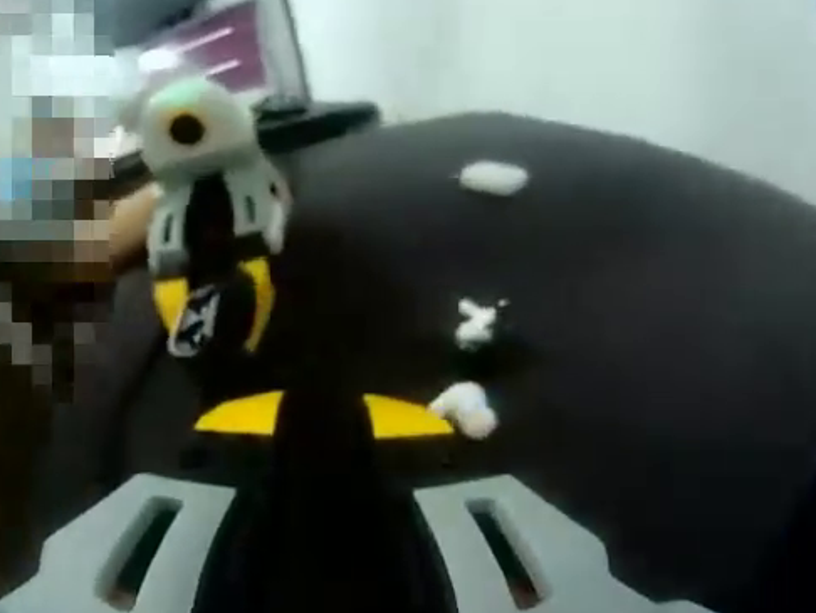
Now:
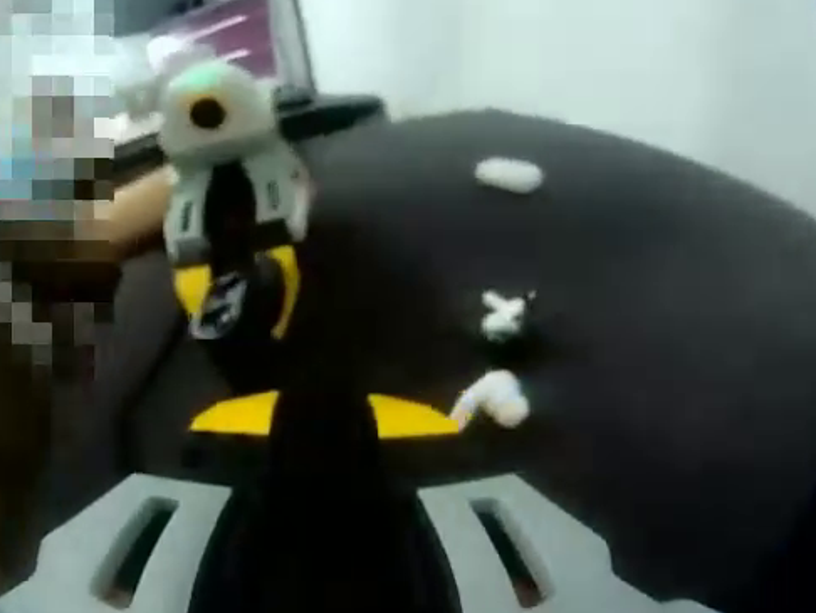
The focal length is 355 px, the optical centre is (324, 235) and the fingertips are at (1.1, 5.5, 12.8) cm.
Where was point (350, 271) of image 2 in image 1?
[329, 279]
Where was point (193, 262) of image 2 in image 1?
[172, 275]
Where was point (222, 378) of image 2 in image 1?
[199, 391]
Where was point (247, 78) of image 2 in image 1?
[226, 93]
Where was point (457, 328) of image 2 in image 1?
[436, 334]
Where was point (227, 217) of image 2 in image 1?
[207, 229]
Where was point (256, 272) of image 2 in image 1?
[231, 285]
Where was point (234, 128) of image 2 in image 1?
[214, 143]
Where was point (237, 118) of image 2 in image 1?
[216, 133]
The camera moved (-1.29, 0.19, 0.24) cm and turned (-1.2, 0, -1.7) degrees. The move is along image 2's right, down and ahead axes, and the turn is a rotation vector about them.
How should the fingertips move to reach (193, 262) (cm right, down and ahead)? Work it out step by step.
Match in image 1: (172, 275)
Lens distortion: too large to triangulate
Depth ≈ 19.0 cm
Right of the camera ≈ -7.3 cm
Down from the camera ≈ 1.6 cm
Offset = (right, down, depth) − fingertips = (-7.3, 1.6, 19.0) − (1.1, 5.5, 12.8) = (-8.4, -3.9, 6.2) cm
Would closing now pinch that exact spot? no
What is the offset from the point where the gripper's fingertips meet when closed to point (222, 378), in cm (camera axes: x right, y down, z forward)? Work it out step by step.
Match in image 1: (199, 391)
Lens distortion: too large to triangulate
Depth ≈ 15.4 cm
Right of the camera ≈ -4.8 cm
Down from the camera ≈ 6.8 cm
Offset = (right, down, depth) − fingertips = (-4.8, 6.8, 15.4) − (1.1, 5.5, 12.8) = (-5.9, 1.3, 2.6) cm
Would closing now pinch that exact spot? no
